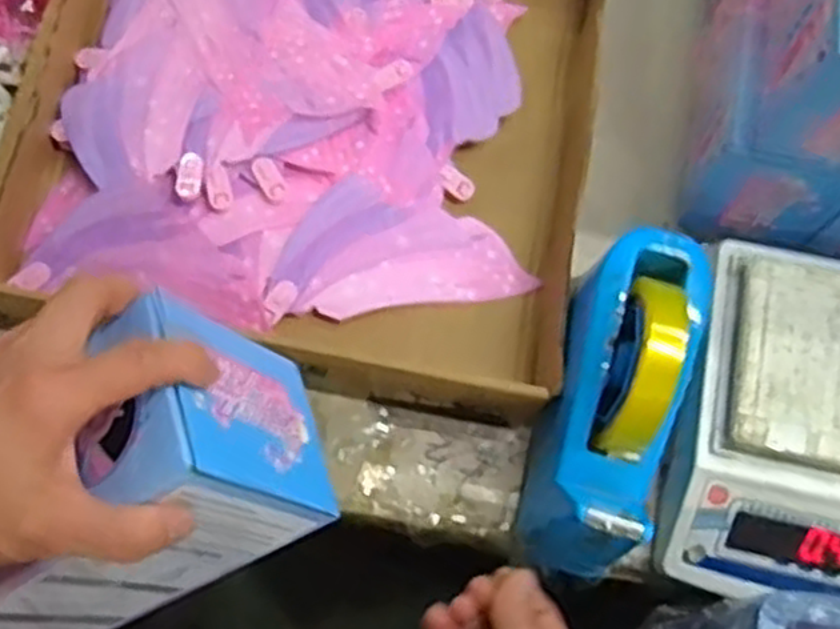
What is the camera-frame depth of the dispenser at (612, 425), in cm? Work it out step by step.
Edges: (659, 228), (564, 577)
True size across the view ~ 22.3 cm
Size in pixels = sqrt((659 - 564)**2 + (577 - 228)**2) = 362 px
Focal length ~ 910 px
Depth = focal length * true size / size in pixels = 910 * 22.3 / 362 = 56.1 cm
